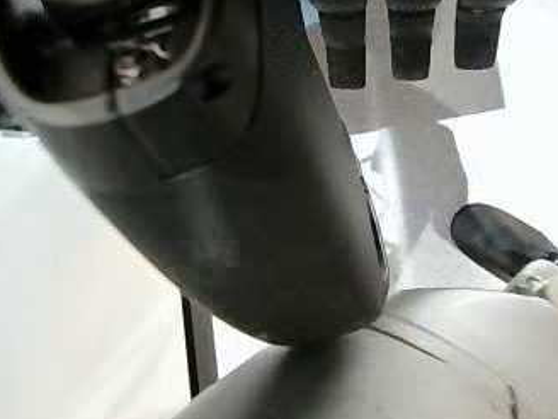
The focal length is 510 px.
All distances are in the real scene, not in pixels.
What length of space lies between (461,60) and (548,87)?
538 mm

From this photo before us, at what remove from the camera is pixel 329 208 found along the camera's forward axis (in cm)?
7.1

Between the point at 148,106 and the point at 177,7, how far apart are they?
10mm

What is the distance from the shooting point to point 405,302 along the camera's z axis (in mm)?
145

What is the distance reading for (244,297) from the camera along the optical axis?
0.080 metres

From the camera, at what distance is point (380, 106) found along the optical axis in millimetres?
683

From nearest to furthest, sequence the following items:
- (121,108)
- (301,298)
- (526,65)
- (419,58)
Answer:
(121,108) < (301,298) < (419,58) < (526,65)

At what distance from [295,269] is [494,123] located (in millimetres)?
626

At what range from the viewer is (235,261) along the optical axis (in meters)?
0.073

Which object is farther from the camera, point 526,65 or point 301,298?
point 526,65

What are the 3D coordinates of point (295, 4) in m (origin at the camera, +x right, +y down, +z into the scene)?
(0.002, -0.026, 0.063)

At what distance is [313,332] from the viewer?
94 mm

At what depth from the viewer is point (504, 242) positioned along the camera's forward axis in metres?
0.627

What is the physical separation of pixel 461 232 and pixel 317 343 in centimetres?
60.5

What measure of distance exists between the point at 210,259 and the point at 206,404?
0.110ft

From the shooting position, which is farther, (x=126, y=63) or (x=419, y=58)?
(x=419, y=58)

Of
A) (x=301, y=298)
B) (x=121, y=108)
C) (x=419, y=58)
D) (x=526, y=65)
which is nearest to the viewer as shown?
(x=121, y=108)

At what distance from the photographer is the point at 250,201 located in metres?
0.064

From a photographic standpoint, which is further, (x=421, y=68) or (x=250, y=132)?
(x=421, y=68)

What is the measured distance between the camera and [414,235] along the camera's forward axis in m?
0.677

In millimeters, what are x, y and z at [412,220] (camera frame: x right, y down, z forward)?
(181, 16, 676)

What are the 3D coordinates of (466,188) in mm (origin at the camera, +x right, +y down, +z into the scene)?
(247, -27, 643)

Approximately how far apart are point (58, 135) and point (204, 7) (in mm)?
20
